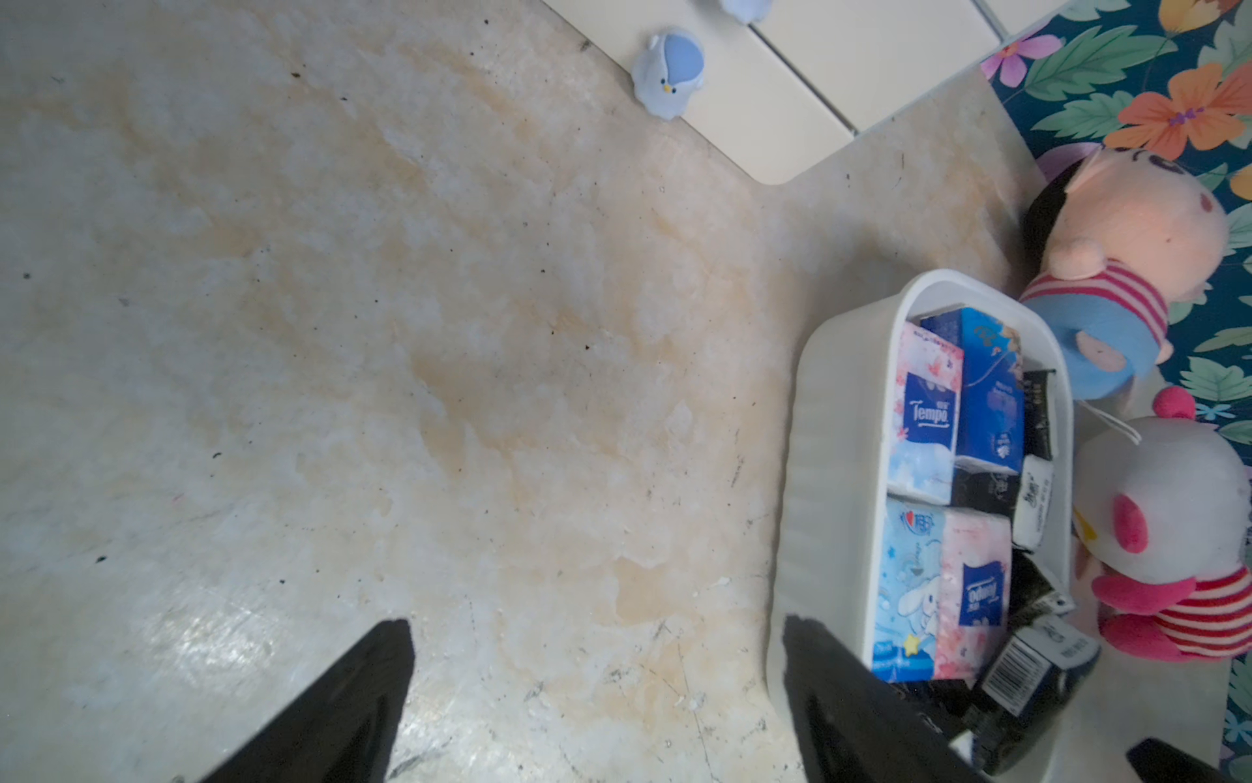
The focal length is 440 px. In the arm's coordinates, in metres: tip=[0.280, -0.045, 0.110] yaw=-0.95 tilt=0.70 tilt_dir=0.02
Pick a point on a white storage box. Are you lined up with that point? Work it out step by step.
White storage box: pixel (841, 412)
Going straight down, the gripper lands at: (508, 543)
Error right in the image ≈ 0.143 m
Error up in the image ≈ 0.052 m
Image right, in the arm's axes = (cos(yaw), sin(yaw)) = (cos(-0.95), sin(-0.95)) = (0.582, -0.813)
Image up, in the arm's axes = (-sin(yaw), cos(yaw)) = (0.813, 0.582)
Move = error right × image right + error up × image up = 0.143 × (0.582, -0.813) + 0.052 × (0.813, 0.582) = (0.126, -0.086) m
Target = tip + move = (0.280, -0.045) + (0.126, -0.086) = (0.406, -0.131) m
Length of the move = √(0.126² + (-0.086)²) = 0.153 m
Lined up (within 0.02 m)? 0.153 ≥ 0.02, so no
